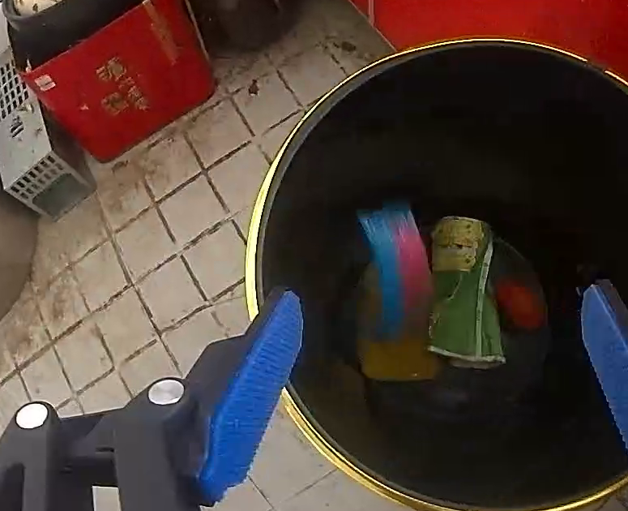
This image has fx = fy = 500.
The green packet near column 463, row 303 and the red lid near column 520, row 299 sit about five centimetres from each other.
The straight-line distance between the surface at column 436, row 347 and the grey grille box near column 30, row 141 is sixty-eight centimetres.
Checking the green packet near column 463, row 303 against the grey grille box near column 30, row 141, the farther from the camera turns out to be the grey grille box.
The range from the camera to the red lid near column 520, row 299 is forty centimetres.
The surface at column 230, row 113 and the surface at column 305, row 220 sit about sixty-one centimetres from each other.
